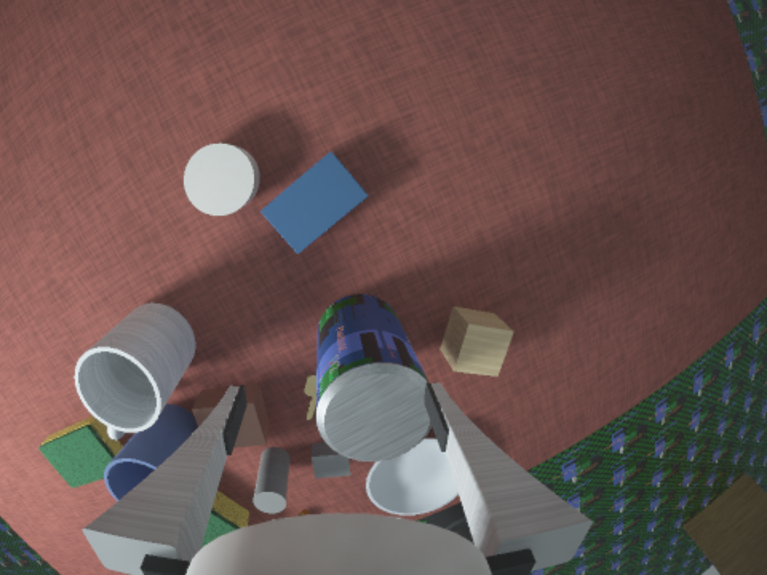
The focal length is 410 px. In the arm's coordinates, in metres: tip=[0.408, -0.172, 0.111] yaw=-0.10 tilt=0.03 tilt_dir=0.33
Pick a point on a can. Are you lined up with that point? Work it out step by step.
Can: at (368, 382)
Going straight down, the gripper lands at: (328, 296)
Error right in the picture ~ 0.017 m
Error up in the picture ~ -0.006 m
Picture right, in the arm's axes = (cos(yaw), sin(yaw)) = (cos(-0.10), sin(-0.10)) = (0.995, -0.100)
Picture up, in the arm's axes = (-sin(yaw), cos(yaw)) = (0.100, 0.995)
Move = error right * picture right + error up * picture up = 0.017 * (0.995, -0.100) + (-0.006) * (0.100, 0.995) = (0.016, -0.008) m
New position = tip + move = (0.408, -0.172) + (0.016, -0.008) = (0.424, -0.180) m
Distance to move = sqrt(0.016**2 + (-0.008)**2) = 0.018 m
Lined up (within 0.02 m)? 0.018 < 0.02, so yes
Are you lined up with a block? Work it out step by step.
Block: at (313, 203)
Going straight down, the gripper lands at: (328, 296)
Error right in the picture ~ -0.009 m
Error up in the picture ~ 0.074 m
Picture right, in the arm's axes = (cos(yaw), sin(yaw)) = (cos(-0.10), sin(-0.10)) = (0.995, -0.100)
Picture up, in the arm's axes = (-sin(yaw), cos(yaw)) = (0.100, 0.995)
Move = error right * picture right + error up * picture up = -0.009 * (0.995, -0.100) + 0.074 * (0.100, 0.995) = (-0.002, 0.075) m
New position = tip + move = (0.408, -0.172) + (-0.002, 0.075) = (0.406, -0.097) m
Distance to move = sqrt((-0.002)**2 + 0.075**2) = 0.075 m
Lined up (within 0.02 m)? 0.075 >= 0.02, so no
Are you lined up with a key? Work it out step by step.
Key: at (310, 392)
Going straight down, the gripper lands at: (328, 296)
Error right in the picture ~ -0.018 m
Error up in the picture ~ -0.083 m
Picture right, in the arm's axes = (cos(yaw), sin(yaw)) = (cos(-0.10), sin(-0.10)) = (0.995, -0.100)
Picture up, in the arm's axes = (-sin(yaw), cos(yaw)) = (0.100, 0.995)
Move = error right * picture right + error up * picture up = -0.018 * (0.995, -0.100) + (-0.083) * (0.100, 0.995) = (-0.026, -0.081) m
New position = tip + move = (0.408, -0.172) + (-0.026, -0.081) = (0.382, -0.253) m
Distance to move = sqrt((-0.026)**2 + (-0.081)**2) = 0.085 m
Lined up (within 0.02 m)? 0.085 >= 0.02, so no
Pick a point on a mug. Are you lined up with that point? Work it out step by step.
Mug: at (122, 380)
Going straight down, the gripper lands at: (328, 296)
Error right in the picture ~ -0.168 m
Error up in the picture ~ -0.055 m
Picture right, in the arm's axes = (cos(yaw), sin(yaw)) = (cos(-0.10), sin(-0.10)) = (0.995, -0.100)
Picture up, in the arm's axes = (-sin(yaw), cos(yaw)) = (0.100, 0.995)
Move = error right * picture right + error up * picture up = -0.168 * (0.995, -0.100) + (-0.055) * (0.100, 0.995) = (-0.173, -0.038) m
New position = tip + move = (0.408, -0.172) + (-0.173, -0.038) = (0.235, -0.210) m
Distance to move = sqrt((-0.173)**2 + (-0.038)**2) = 0.177 m
Lined up (within 0.02 m)? 0.177 >= 0.02, so no
